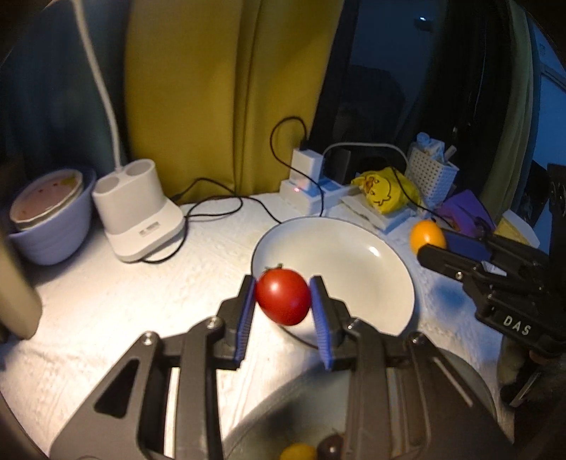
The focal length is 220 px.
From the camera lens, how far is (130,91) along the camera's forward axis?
0.170 m

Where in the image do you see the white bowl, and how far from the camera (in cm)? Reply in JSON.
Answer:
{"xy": [354, 255], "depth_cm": 26.1}

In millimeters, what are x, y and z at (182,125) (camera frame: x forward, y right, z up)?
(229, -124, 129)

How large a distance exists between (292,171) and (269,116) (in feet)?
0.325

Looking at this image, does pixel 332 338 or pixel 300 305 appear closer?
pixel 332 338

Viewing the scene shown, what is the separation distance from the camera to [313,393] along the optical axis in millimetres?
134

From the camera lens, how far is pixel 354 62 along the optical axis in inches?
13.45

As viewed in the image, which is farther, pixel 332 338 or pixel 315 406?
pixel 315 406

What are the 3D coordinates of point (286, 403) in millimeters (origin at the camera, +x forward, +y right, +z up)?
(126, 4, -133)

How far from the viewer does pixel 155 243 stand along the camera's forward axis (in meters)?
0.218

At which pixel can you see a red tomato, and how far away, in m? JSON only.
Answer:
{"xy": [283, 296], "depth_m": 0.102}

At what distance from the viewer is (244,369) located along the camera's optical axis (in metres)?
0.146

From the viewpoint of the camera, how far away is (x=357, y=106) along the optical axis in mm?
458

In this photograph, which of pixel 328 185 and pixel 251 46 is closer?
pixel 251 46

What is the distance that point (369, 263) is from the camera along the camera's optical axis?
0.825 ft

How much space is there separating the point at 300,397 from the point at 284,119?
323 millimetres

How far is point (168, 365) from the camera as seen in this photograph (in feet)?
0.209

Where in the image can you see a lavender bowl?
[57, 237]

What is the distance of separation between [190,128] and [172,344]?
25.1cm

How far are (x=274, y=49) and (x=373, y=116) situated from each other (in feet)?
1.272
